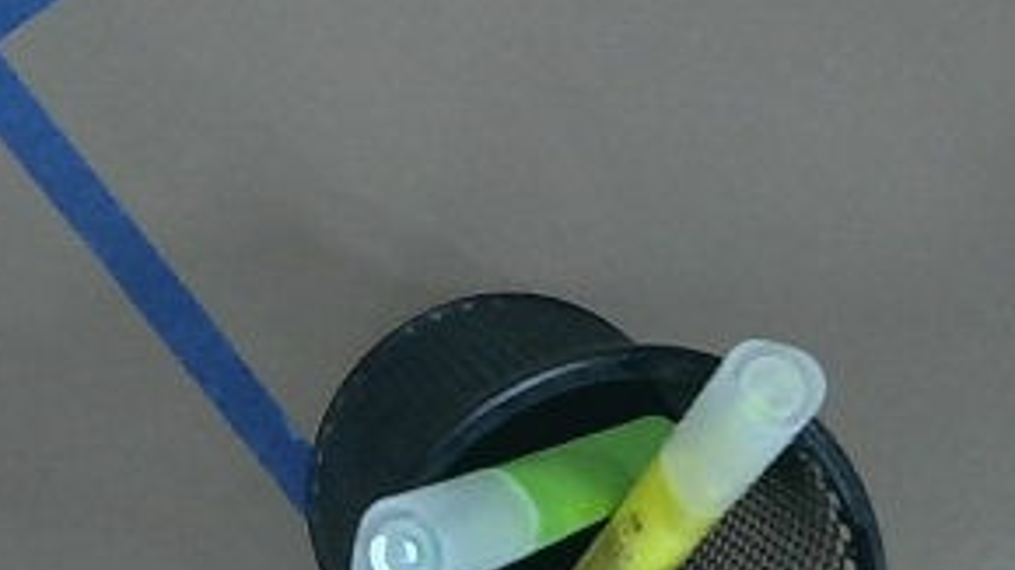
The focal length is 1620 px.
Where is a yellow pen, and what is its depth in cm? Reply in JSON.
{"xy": [761, 393], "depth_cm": 23.9}
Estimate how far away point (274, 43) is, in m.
0.330
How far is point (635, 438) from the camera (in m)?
0.291
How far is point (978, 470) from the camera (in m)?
0.378
